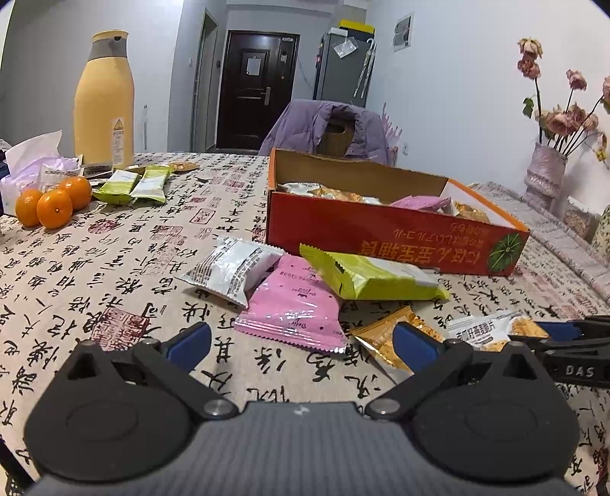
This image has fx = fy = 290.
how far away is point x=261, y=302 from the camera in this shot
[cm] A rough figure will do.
20 cm
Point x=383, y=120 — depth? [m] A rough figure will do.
2.30 m
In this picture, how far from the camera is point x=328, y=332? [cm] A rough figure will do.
18 cm
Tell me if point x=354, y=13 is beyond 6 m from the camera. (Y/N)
N
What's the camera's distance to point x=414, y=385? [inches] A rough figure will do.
3 in
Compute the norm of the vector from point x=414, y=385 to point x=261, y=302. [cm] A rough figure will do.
14 cm
